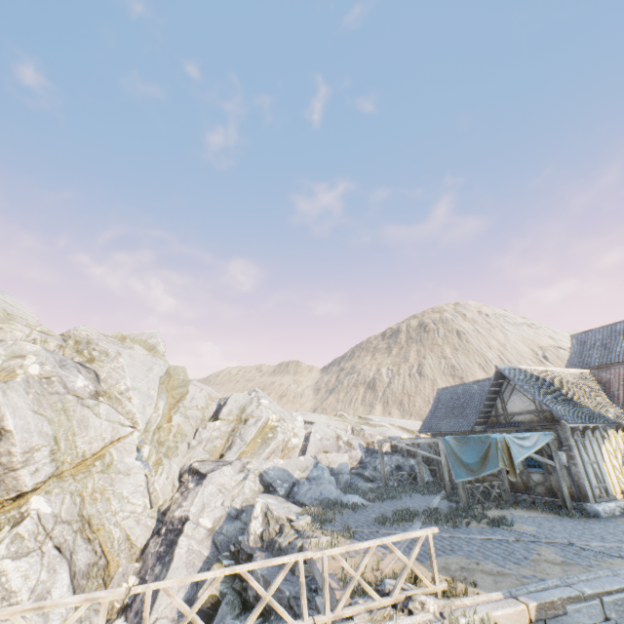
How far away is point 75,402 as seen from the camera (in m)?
17.1

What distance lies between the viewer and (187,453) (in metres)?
20.2

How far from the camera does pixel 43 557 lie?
12531mm

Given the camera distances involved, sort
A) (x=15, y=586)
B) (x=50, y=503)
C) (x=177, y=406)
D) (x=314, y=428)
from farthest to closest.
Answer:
(x=314, y=428)
(x=177, y=406)
(x=50, y=503)
(x=15, y=586)

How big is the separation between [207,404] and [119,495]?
33.1ft

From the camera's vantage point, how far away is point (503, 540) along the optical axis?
33.2 ft

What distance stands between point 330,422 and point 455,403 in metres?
18.4

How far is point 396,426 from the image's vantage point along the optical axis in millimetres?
37750

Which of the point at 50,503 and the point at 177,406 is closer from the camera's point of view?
the point at 50,503

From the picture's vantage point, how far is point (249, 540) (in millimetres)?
12961

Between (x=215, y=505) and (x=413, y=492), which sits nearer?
(x=215, y=505)

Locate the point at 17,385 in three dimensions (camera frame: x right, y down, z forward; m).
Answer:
(-14.50, 3.62, 15.34)

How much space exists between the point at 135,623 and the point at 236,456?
8292mm

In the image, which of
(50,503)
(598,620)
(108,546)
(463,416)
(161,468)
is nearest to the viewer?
(598,620)

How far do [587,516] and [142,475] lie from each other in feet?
68.2

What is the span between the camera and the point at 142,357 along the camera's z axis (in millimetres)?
23438

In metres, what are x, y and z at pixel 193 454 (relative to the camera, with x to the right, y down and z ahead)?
(-7.65, 9.23, 20.16)

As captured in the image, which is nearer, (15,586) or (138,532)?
(15,586)

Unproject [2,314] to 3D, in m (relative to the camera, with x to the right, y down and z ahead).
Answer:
(-19.74, 0.16, 19.89)

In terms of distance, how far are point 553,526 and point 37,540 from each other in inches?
787

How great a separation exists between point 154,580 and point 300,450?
1172 centimetres

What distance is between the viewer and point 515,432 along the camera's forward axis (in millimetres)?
15633

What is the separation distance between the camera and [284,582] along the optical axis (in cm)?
1027
